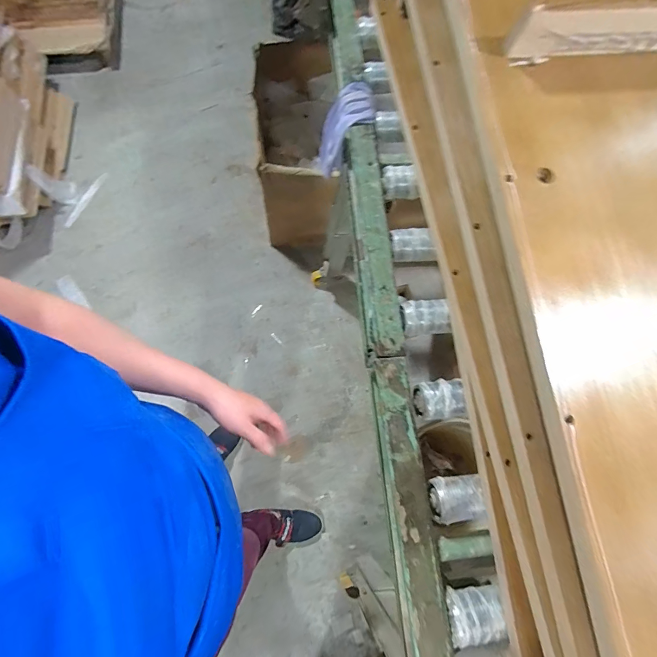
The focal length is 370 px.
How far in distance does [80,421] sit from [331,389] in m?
1.141

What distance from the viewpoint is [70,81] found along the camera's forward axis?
1.654 m

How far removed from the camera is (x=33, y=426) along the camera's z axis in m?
0.193

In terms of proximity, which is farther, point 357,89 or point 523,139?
point 357,89

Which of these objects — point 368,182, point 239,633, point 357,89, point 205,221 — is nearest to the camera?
point 368,182

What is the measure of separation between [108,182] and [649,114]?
5.809ft

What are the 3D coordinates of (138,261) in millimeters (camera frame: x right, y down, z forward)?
(-745, -263, 1450)

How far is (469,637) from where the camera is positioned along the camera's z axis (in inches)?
19.08

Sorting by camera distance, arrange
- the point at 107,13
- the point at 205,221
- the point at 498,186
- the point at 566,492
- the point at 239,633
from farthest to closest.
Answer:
the point at 107,13
the point at 205,221
the point at 239,633
the point at 498,186
the point at 566,492

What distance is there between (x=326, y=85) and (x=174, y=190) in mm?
753

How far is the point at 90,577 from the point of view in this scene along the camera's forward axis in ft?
0.627

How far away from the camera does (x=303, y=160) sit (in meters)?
1.347

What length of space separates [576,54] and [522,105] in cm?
11.7

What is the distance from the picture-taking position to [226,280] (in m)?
1.436

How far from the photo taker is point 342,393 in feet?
4.371

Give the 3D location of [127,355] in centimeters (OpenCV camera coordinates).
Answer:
(-22.5, 3.0, 41.3)

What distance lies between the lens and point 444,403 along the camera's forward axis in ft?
1.930

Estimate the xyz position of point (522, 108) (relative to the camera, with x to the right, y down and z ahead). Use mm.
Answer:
(230, -260, 436)

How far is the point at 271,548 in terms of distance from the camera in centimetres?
113.5

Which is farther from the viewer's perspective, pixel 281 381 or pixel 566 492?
pixel 281 381

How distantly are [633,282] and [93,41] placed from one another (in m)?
2.152

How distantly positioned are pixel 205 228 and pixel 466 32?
1250mm
